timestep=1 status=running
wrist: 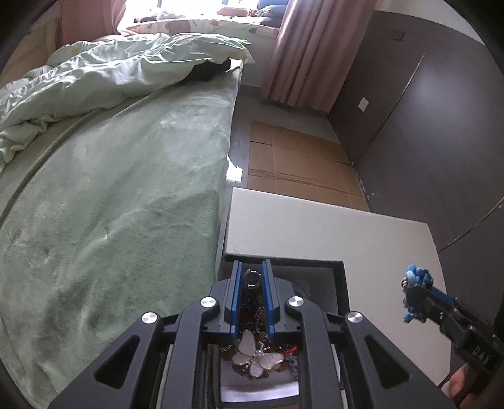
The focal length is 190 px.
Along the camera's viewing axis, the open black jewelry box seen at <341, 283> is 14.6 centimetres out.
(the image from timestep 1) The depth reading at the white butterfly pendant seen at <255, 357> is 12.1 centimetres.
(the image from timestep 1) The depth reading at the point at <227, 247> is 20.4 centimetres.
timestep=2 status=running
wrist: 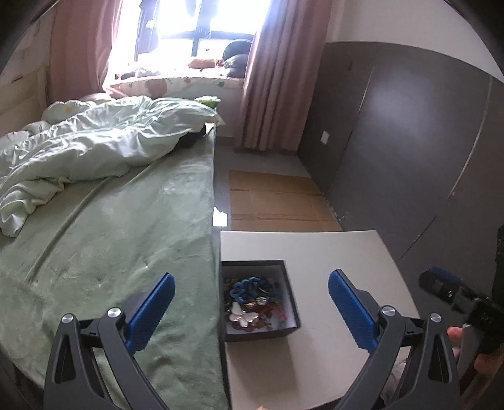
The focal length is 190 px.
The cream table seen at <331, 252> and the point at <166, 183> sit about 46.5 centimetres from each other.
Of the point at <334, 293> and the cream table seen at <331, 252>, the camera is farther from the cream table seen at <331, 252>.
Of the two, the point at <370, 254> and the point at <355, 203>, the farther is the point at <355, 203>.
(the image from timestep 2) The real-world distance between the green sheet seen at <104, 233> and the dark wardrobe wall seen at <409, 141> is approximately 114.2 centimetres.
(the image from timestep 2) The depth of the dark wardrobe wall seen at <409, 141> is 61.1 centimetres.
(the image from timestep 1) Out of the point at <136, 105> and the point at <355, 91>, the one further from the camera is the point at <355, 91>.
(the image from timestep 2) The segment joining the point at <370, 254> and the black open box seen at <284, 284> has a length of 29.5 centimetres.
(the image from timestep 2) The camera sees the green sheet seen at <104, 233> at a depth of 33.7 centimetres.
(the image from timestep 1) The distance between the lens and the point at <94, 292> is 13.8 centimetres.
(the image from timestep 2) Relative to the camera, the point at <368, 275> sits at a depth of 37.8 centimetres.
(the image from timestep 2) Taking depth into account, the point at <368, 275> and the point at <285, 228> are 72.0 centimetres apart.
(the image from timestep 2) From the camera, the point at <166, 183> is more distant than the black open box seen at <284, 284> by 21.7 centimetres.
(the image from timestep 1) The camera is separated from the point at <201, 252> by 20.2 centimetres.
